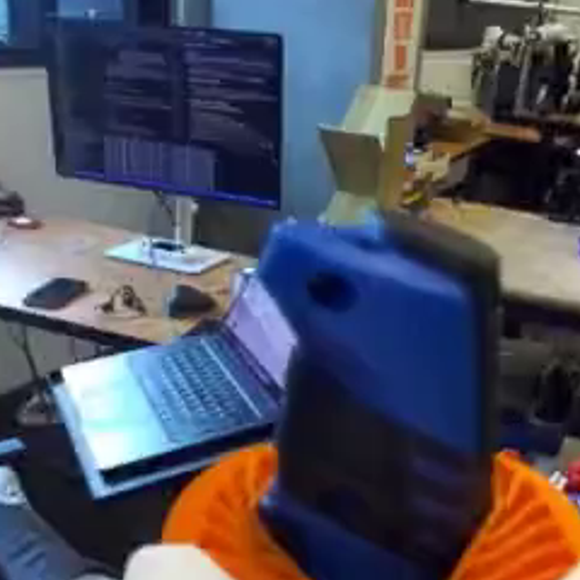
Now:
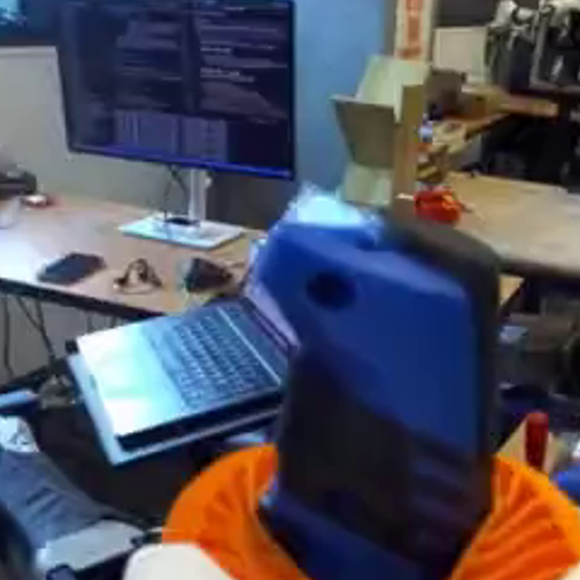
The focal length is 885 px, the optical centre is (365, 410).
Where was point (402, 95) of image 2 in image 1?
[387, 125]
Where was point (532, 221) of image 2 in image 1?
[513, 249]
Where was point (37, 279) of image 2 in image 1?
[22, 303]
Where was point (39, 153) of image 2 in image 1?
[27, 175]
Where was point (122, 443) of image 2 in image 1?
[104, 477]
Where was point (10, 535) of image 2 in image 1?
out of view
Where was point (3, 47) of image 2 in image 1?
out of view
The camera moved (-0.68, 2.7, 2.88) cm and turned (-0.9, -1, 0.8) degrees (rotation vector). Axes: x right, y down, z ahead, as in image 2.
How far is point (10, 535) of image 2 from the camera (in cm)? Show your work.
Match in image 1: out of view, so can't triangulate
Depth ≈ 48.4 cm
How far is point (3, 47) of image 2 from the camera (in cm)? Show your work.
Match in image 1: out of view, so can't triangulate
Depth ≈ 249.8 cm
